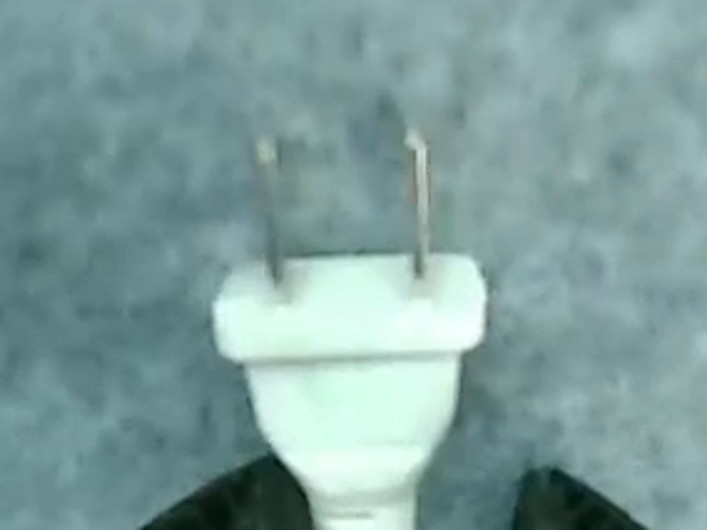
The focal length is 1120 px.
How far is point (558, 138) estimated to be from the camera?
99mm

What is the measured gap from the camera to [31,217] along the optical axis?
0.105m

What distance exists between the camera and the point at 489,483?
11.6cm

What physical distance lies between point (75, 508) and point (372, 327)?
0.043 meters

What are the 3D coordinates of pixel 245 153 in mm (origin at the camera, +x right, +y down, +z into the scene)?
(-10, -10, 101)

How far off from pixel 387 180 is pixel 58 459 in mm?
46

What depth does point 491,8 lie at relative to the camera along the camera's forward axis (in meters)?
0.095

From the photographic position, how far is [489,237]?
0.340ft

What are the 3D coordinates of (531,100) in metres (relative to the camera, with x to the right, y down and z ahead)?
(0.016, -0.014, 0.098)

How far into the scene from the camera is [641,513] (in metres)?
0.117

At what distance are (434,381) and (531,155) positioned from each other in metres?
0.022

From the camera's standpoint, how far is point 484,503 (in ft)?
0.383

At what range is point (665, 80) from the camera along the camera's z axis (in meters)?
0.097

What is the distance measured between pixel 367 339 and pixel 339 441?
0.010m

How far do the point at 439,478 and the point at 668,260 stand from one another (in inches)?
1.28

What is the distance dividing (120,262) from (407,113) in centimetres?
3.1

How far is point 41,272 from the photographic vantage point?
0.107 meters

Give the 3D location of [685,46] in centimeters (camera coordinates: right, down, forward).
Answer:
(2.8, -1.9, 9.5)
